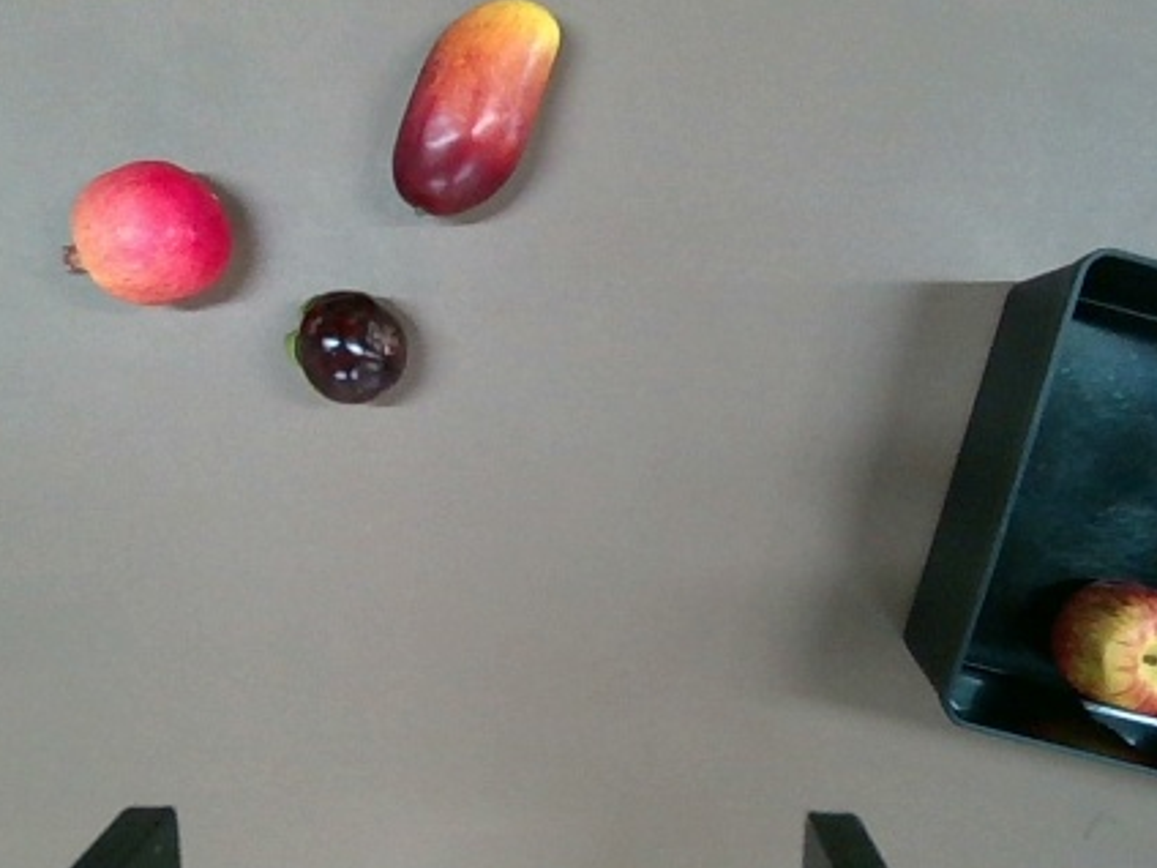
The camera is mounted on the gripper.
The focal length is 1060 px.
In a mirrored, selfie-style preview of this shot, which way from the dark plum is the plain pink-red fruit at column 151, row 236: right or left?
[A] right
[B] left
Answer: [A]
Measured horizontally, which side edge of the photo is a longer distance from the apple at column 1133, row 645: right or left?
[A] right
[B] left
Answer: [B]
If the robot clears objects from left to right in the image, which does it pick first, the apple or the dark plum?
[A] the dark plum
[B] the apple
Answer: [A]
